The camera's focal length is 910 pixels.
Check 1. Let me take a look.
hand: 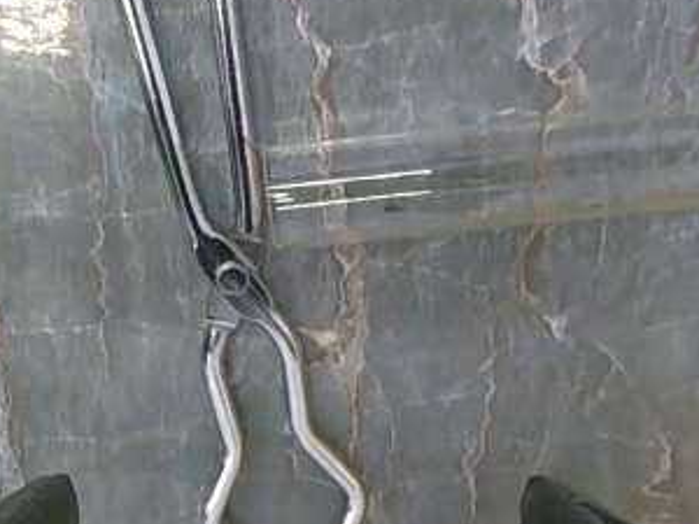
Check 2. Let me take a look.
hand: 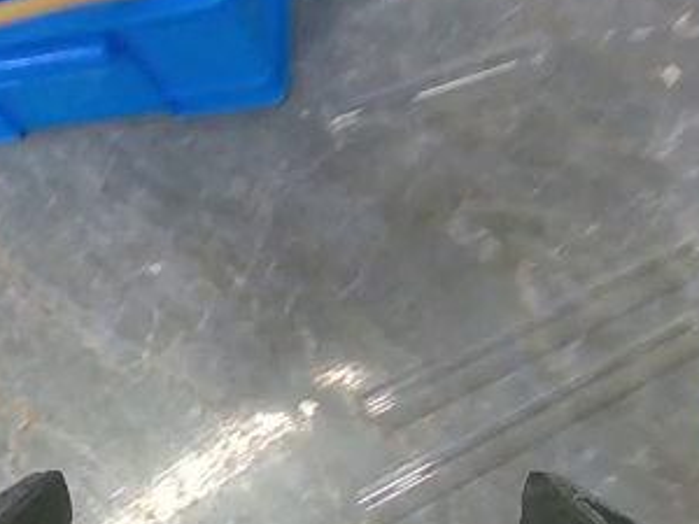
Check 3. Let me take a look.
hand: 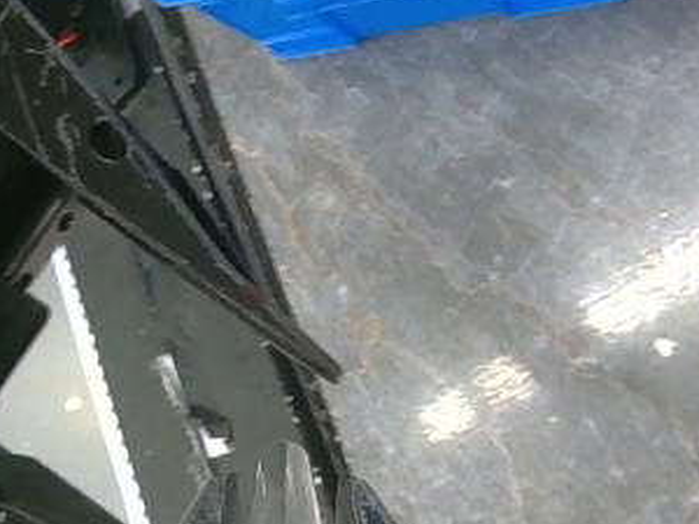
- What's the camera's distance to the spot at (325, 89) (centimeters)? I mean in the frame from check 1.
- It's roughly 16.2 centimetres from the lens.
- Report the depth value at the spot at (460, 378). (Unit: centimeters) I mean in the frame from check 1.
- I'd say 18.4 centimetres.
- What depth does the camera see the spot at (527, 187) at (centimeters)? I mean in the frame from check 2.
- Approximately 38.8 centimetres.
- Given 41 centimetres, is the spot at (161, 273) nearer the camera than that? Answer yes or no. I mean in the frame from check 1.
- yes
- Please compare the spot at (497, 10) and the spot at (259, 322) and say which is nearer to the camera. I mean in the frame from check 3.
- The closer one is the spot at (259, 322).
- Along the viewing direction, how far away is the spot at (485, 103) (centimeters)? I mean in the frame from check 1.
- Somewhere near 16.4 centimetres.
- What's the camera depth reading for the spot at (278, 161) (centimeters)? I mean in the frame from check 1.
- The camera is 16.5 centimetres from the spot at (278, 161).
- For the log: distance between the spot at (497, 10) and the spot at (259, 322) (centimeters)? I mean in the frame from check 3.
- approx 24.2 centimetres
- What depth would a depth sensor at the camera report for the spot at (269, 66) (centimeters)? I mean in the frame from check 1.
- The camera is 16.0 centimetres from the spot at (269, 66).
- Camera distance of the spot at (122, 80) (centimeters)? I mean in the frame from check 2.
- It's roughly 40.5 centimetres from the lens.
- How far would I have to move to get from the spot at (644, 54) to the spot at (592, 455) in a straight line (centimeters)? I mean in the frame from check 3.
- My estimate is 15.9 centimetres.
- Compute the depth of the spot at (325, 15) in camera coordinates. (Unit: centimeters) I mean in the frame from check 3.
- The depth is 42.5 centimetres.
